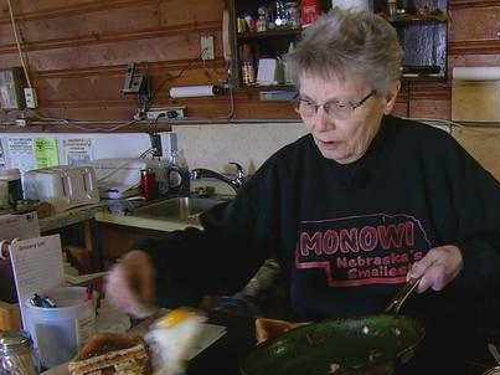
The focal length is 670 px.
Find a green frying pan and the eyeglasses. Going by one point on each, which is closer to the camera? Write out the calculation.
Green frying pan: pixel (333, 356), depth ≈ 100.8 cm
Eyeglasses: pixel (329, 107), depth ≈ 119.2 cm
Depths: 100.8 < 119.2
Answer: green frying pan
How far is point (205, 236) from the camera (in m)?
1.310
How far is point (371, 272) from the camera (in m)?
1.288
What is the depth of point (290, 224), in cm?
135.3
